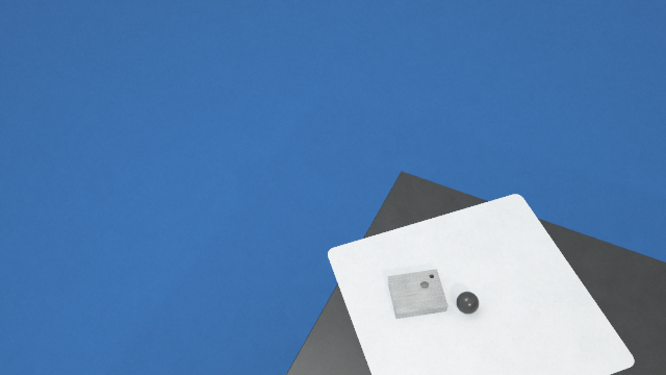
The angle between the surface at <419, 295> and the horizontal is 0°.
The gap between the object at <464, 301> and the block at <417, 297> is 2 centimeters.
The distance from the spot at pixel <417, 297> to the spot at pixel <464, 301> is 9 centimeters.
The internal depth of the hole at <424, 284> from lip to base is 1 centimeter.
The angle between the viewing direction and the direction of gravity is 39°.
